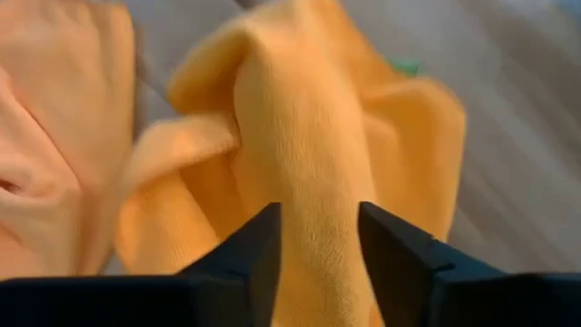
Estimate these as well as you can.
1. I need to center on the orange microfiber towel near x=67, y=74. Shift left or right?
left
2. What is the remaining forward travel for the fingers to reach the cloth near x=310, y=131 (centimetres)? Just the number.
5.6
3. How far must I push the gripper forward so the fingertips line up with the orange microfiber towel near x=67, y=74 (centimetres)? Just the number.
13.7
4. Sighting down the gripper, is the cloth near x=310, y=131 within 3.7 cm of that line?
yes
